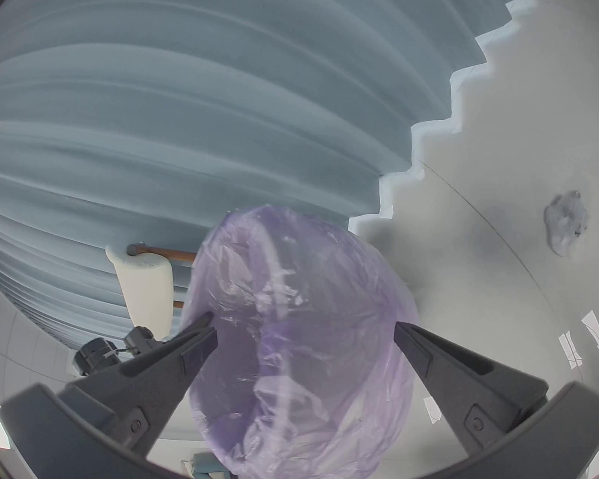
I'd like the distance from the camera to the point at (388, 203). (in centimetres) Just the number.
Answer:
58.3
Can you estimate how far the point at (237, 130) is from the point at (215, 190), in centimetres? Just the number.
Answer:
18.7
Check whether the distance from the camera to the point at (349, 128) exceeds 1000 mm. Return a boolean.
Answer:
False
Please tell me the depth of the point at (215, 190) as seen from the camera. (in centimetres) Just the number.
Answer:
50.9
